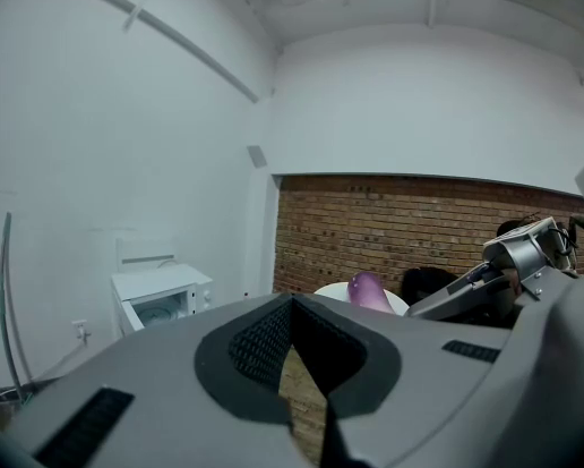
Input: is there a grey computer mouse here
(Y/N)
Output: N
Input: For the surface at (224, 145) and the microwave, whose distance to the camera is larger?
Output: surface at (224, 145)
